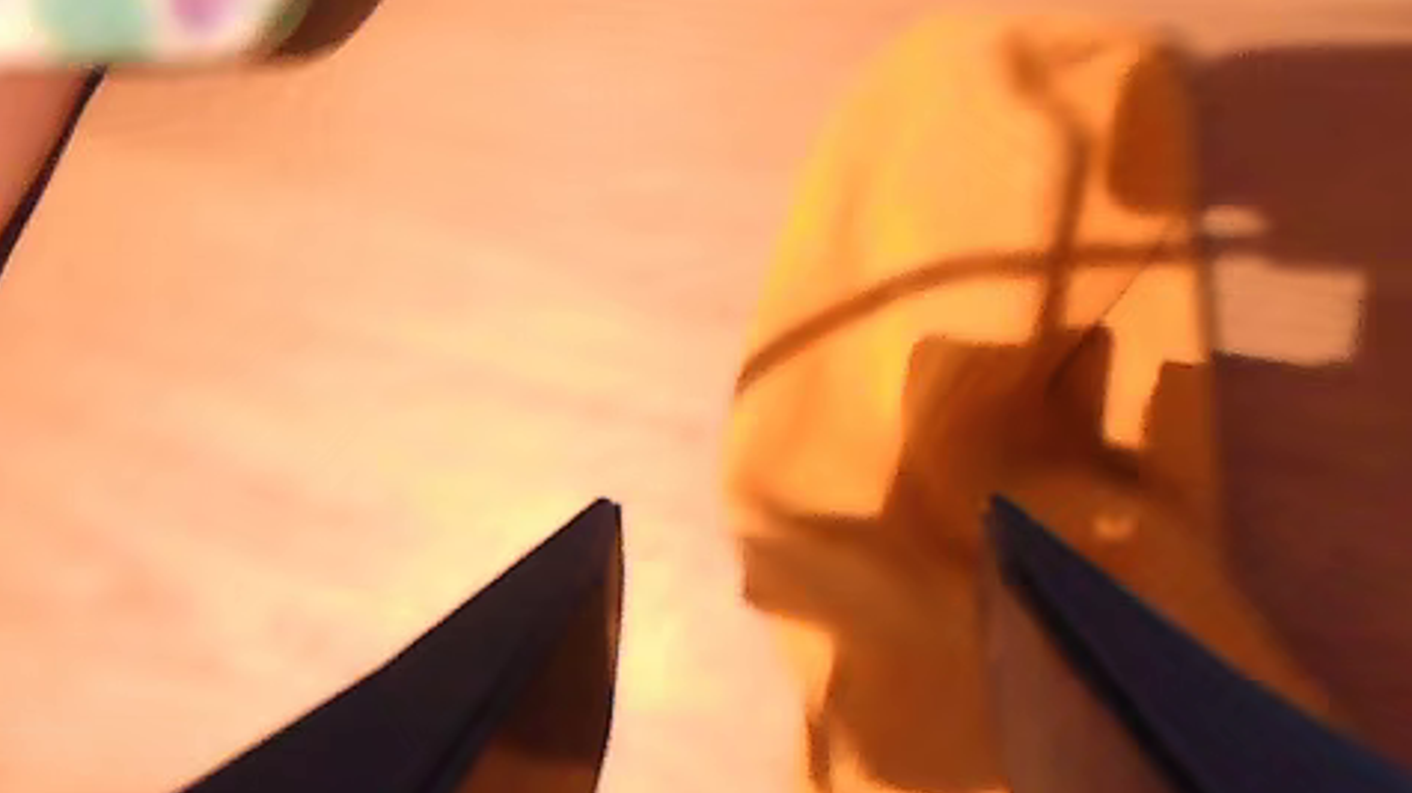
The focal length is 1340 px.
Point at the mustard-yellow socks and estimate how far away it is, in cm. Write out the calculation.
Position in the image: (997, 286)
Endpoints: (737, 548), (1216, 442)
Apparent span = sqrt((1216 - 737)^2 + (548 - 442)^2) = 491 px
True span: about 8.1 cm
Depth = focal length * true span / apparent span = 1340 * 8.1 / 491 = 22.1 cm
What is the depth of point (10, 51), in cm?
23.2
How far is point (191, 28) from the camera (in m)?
0.24
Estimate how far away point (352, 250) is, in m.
0.26
